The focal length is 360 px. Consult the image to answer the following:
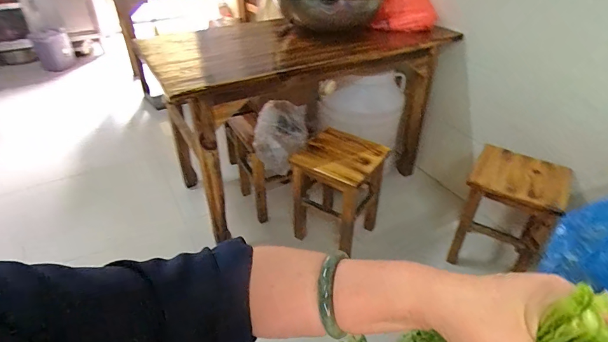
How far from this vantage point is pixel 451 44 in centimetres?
154.9

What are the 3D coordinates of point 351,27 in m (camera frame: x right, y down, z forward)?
(0.192, -0.581, 1.466)

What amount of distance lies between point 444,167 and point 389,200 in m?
0.327

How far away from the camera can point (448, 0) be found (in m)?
1.560

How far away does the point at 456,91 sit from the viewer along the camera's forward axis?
1.669 metres

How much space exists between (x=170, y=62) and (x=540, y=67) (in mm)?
1461

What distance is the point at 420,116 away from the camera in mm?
1754

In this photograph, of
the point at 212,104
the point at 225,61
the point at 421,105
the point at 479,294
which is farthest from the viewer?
the point at 421,105

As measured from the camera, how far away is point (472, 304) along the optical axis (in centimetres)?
23.3

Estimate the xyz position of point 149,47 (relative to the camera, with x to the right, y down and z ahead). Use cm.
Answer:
(-51.2, -41.0, 120.0)

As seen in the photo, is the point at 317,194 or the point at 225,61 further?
the point at 317,194

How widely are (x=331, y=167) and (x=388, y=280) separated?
3.207 feet

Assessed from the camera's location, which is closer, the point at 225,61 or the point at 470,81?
the point at 225,61

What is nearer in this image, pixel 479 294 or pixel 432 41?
pixel 479 294

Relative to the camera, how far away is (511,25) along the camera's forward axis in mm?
1474

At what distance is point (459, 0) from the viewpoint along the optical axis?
1515mm

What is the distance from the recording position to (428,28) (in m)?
1.570

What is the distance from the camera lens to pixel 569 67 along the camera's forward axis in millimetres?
1476

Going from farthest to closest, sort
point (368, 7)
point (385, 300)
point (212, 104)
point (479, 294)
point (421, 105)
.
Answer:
point (421, 105), point (368, 7), point (212, 104), point (385, 300), point (479, 294)

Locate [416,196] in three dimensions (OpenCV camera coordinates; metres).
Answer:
(0.592, 0.136, 1.910)

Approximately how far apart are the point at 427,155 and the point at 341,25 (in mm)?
772

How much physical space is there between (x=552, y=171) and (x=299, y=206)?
35.03 inches

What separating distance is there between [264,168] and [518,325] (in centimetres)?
126.2
